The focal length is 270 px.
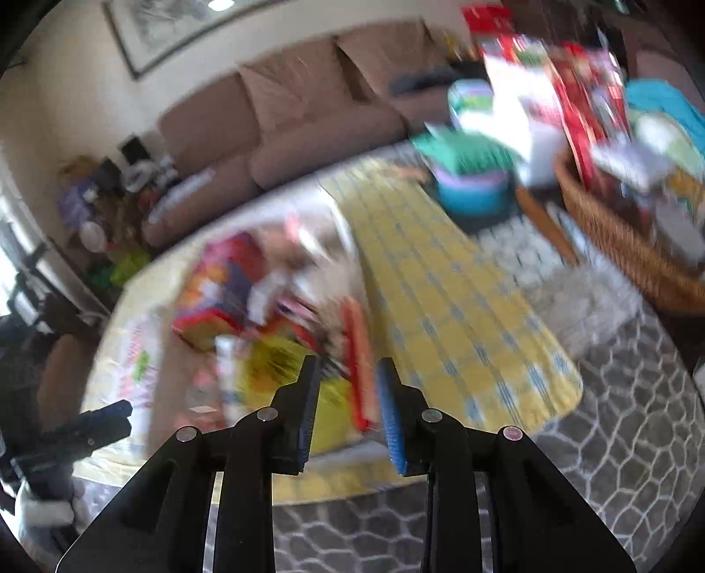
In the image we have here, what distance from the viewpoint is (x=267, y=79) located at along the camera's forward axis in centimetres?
104.0

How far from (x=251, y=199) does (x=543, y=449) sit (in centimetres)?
111.5

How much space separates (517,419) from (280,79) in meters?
1.568

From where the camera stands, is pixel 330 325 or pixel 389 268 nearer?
pixel 330 325

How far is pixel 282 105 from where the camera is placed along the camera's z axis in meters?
1.123

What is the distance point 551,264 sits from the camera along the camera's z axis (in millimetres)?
226

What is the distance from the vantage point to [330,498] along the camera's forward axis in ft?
0.522

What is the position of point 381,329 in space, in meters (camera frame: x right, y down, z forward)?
(0.033, 0.034, 0.250)

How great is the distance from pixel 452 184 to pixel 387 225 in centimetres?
10.4

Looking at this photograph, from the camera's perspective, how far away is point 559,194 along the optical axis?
276mm

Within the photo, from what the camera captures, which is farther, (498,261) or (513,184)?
(513,184)

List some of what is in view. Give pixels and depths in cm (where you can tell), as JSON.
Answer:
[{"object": "grey patterned rug", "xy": [617, 441]}, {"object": "tube", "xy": [227, 366], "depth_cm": 21.8}, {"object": "brown sofa", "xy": [309, 119], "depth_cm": 116.8}, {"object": "red-orange bar", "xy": [359, 357], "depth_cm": 18.5}, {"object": "full wicker basket", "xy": [625, 251]}, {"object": "packet", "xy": [272, 366], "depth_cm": 22.0}]

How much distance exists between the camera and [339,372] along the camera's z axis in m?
0.191

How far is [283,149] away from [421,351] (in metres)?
1.004

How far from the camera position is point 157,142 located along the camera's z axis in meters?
1.277

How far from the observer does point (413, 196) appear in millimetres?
378

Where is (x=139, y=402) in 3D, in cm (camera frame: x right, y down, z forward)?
(-29.5, 15.6, 27.9)

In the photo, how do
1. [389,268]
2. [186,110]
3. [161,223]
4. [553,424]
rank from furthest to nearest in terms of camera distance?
1. [186,110]
2. [161,223]
3. [389,268]
4. [553,424]
